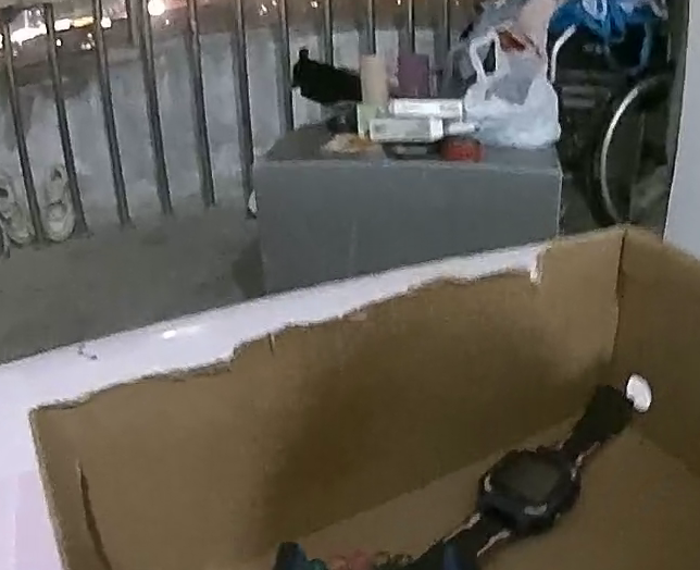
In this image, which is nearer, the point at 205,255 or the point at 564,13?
the point at 564,13

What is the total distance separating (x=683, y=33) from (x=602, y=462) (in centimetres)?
156.0

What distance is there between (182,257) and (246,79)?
2.310ft

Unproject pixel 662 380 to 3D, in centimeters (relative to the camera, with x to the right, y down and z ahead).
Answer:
(18.2, 5.1, 35.6)

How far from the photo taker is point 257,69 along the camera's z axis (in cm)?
225.3

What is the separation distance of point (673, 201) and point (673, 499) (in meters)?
1.349

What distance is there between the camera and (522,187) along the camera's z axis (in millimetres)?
1173

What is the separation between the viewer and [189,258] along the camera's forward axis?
1.969 meters

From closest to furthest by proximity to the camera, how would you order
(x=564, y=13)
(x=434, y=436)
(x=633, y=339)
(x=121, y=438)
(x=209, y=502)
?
(x=121, y=438) < (x=209, y=502) < (x=434, y=436) < (x=633, y=339) < (x=564, y=13)

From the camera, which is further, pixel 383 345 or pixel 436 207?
pixel 436 207

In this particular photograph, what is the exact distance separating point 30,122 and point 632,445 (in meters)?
2.177

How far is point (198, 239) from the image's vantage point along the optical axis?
2.100m

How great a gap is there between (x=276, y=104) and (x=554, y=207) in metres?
1.400

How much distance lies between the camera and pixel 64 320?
1.670 metres

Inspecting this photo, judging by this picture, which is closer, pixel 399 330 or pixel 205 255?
pixel 399 330

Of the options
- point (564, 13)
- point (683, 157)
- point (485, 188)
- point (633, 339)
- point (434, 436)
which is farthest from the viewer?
point (564, 13)

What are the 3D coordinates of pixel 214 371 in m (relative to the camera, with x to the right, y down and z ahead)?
(-0.052, 0.033, 0.253)

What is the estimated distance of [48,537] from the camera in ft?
1.054

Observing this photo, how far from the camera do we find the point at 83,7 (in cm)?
194.7

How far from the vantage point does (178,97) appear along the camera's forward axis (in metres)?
2.200

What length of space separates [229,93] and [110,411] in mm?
2168

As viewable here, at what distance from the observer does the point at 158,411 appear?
24.4cm

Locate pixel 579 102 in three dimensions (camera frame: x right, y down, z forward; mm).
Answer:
(618, -517, 1711)
